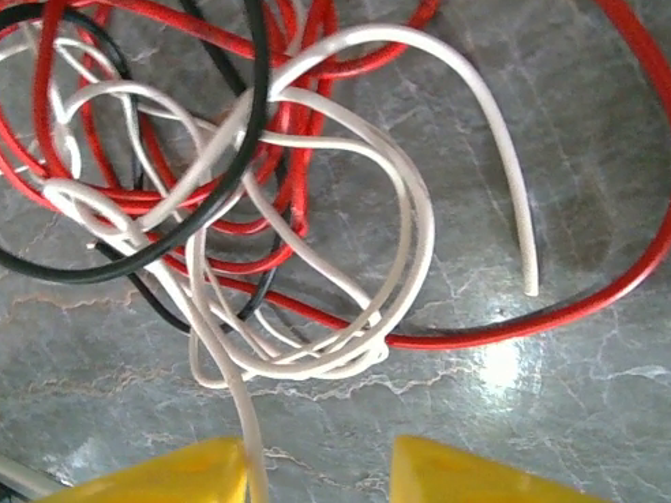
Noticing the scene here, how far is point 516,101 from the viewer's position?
0.361 ft

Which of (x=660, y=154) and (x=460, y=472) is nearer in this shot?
(x=460, y=472)

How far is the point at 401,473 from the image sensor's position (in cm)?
8.1

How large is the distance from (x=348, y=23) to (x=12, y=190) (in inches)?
6.13

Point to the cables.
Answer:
(242, 113)

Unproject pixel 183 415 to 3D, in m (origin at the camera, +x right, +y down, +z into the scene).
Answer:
(-0.058, 0.062, 0.199)

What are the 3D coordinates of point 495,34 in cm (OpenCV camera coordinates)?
(3.2, -4.3, 10.8)

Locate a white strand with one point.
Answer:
(247, 409)

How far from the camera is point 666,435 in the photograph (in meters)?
0.117

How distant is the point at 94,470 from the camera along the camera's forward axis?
0.816ft

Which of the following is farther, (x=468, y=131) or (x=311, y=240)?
(x=311, y=240)

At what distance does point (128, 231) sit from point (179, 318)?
8.1 centimetres

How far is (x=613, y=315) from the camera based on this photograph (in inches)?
4.51

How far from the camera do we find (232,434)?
0.189 m

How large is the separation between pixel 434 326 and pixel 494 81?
0.060 meters

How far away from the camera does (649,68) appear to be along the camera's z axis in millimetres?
96

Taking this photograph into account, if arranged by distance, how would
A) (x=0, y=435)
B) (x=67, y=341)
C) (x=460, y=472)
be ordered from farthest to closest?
(x=0, y=435), (x=67, y=341), (x=460, y=472)

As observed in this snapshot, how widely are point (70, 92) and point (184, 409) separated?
0.118 metres

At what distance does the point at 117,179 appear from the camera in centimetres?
17.3
